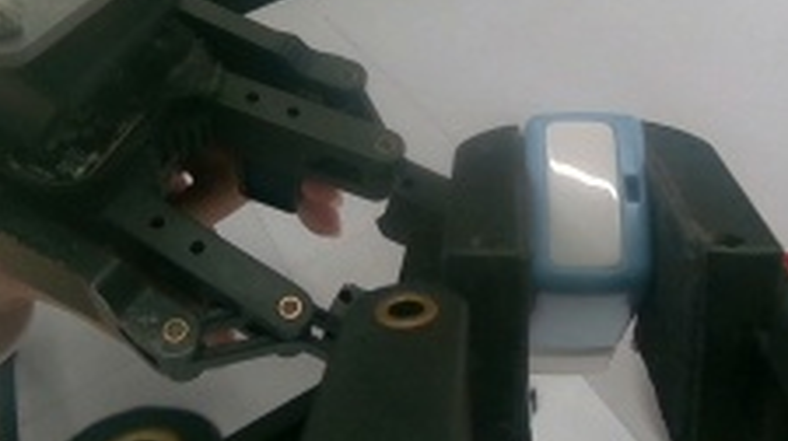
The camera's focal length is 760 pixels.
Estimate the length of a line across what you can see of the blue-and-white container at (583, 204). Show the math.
True size ≈ 3.2 cm
Opposite edges: (584, 112), (592, 361)
Size in pixels = √((592 − 584)² + (361 − 112)²) = 249 px
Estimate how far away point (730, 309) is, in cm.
7.4
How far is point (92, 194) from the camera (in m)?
0.155
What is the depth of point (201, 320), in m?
0.152
